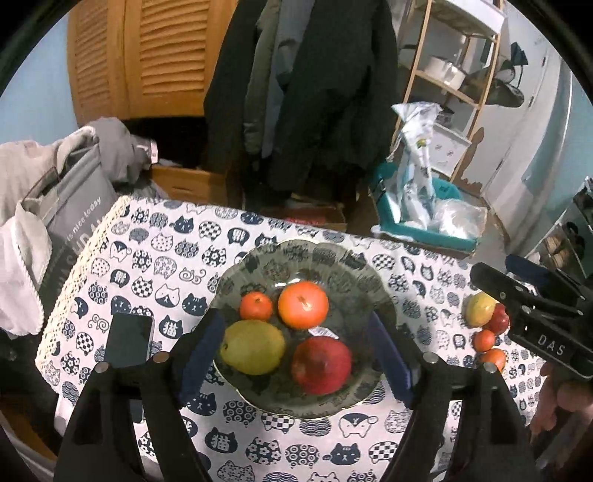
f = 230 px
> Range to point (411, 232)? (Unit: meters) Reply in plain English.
Seen from the camera, point (411, 232) lies at a depth of 0.495m.
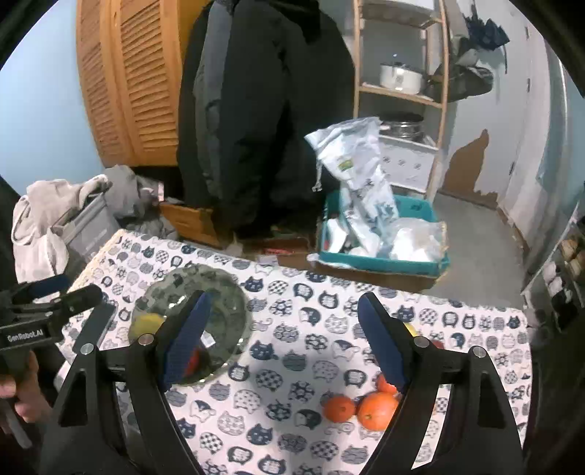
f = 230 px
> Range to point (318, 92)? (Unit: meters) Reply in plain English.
Seen from the camera, point (318, 92) lies at a depth of 0.491m.
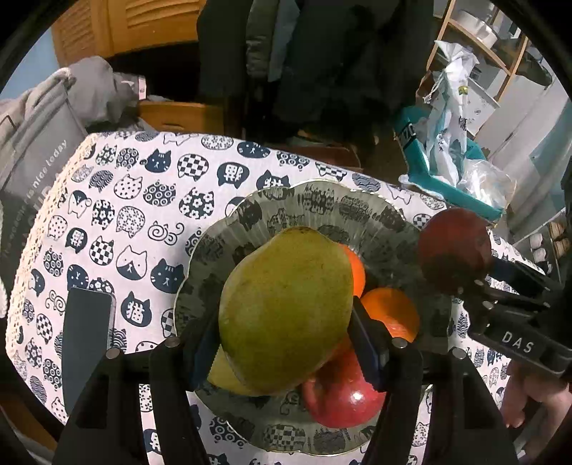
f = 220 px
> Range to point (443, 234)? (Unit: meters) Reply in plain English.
Seen from the camera, point (443, 234) lies at a depth of 0.128m.
